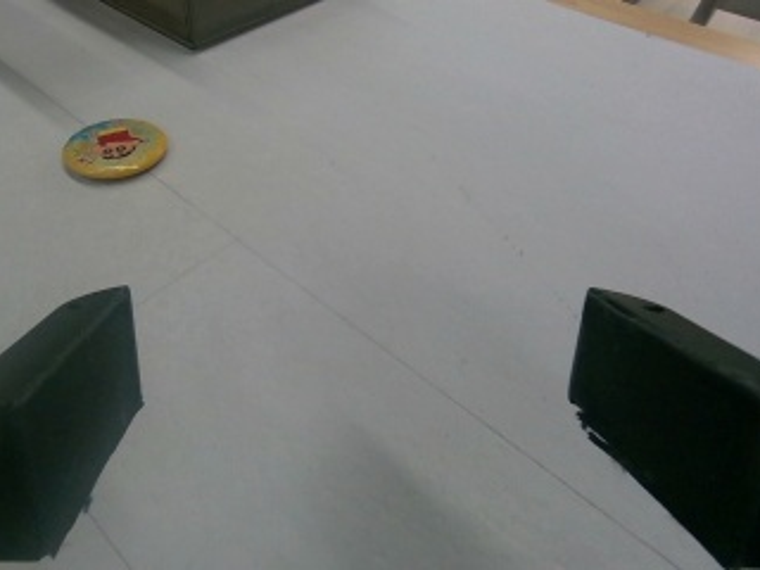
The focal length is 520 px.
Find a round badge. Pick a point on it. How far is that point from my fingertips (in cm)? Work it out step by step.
Where the fingertips would meet: at (348, 314), depth ≈ 11.2 cm
Round badge: at (117, 148), depth ≈ 22.2 cm
Forward = object depth − fingertip depth = 22.2 − 11.2 = 11.0 cm
Right of the fingertips ≈ -9.1 cm
Down from the fingertips ≈ -6.5 cm
Straight-line distance = √(forward² + right² + down²) = √(11.0² + (-9.1)² + (-6.5)²) = 15.7 cm
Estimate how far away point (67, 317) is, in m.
0.081
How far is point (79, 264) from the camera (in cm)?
18.7
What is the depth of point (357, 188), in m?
0.218
